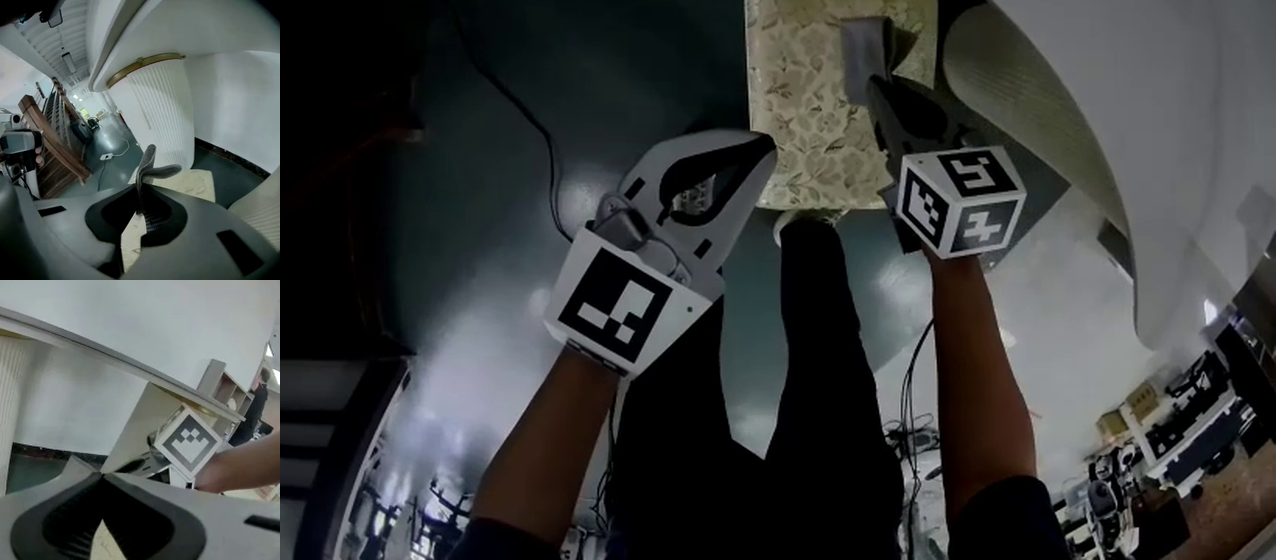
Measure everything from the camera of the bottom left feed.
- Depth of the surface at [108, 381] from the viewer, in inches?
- 33.7 in or so.
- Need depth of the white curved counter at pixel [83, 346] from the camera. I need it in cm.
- 21.6 cm or so.
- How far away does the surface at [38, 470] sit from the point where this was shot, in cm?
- I'd estimate 80.6 cm.
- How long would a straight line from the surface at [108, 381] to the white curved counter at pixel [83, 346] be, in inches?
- About 25.7 in apart.
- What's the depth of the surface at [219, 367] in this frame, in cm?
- I'd estimate 113.4 cm.
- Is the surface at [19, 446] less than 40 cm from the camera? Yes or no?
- no
